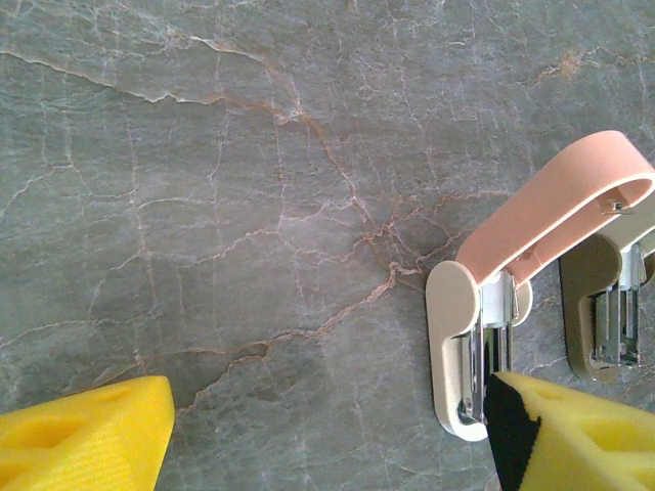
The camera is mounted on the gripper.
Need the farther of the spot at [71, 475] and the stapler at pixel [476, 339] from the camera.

stapler at pixel [476, 339]

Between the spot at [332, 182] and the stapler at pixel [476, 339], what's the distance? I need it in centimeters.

7

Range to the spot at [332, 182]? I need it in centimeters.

14

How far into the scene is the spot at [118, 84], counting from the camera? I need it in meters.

0.12

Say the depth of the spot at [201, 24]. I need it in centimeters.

13

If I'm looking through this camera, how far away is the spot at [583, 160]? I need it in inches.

4

